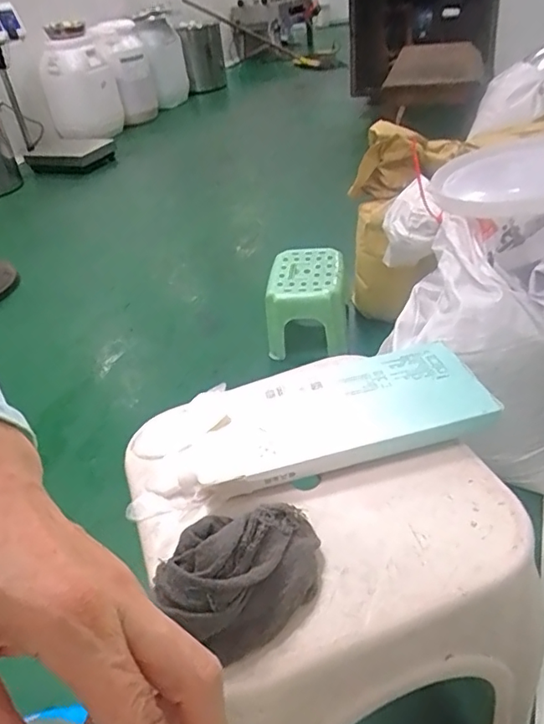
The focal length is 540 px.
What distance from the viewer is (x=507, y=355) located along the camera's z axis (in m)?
0.830

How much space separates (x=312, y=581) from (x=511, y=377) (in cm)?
59.8

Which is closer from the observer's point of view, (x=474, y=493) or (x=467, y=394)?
(x=474, y=493)

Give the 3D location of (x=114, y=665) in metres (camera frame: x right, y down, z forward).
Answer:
(-0.051, 0.098, 0.173)

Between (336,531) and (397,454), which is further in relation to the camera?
(397,454)

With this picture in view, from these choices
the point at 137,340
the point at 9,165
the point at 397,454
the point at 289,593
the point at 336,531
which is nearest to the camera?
the point at 289,593

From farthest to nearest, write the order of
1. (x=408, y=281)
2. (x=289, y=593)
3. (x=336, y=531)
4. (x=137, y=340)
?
(x=137, y=340)
(x=408, y=281)
(x=336, y=531)
(x=289, y=593)

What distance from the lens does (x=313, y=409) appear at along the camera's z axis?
49.1cm

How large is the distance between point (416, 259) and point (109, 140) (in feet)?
6.762

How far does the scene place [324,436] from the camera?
457mm

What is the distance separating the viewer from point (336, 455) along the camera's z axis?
438mm

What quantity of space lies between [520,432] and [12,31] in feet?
8.059

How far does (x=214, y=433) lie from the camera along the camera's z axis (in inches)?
19.05

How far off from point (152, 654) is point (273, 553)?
0.193 m

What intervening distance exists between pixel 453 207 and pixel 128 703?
91.0cm

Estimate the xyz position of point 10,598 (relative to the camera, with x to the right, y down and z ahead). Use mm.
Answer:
(-84, 76, 172)

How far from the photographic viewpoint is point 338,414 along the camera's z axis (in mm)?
481

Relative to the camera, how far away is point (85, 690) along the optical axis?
0.170 m

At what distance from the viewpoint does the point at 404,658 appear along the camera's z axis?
0.375m

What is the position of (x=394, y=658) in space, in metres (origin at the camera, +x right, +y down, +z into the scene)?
(0.085, 0.205, 0.370)

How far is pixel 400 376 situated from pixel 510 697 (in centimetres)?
28.7

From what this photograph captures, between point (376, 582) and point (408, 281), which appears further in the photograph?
point (408, 281)

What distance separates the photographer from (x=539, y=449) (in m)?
0.867
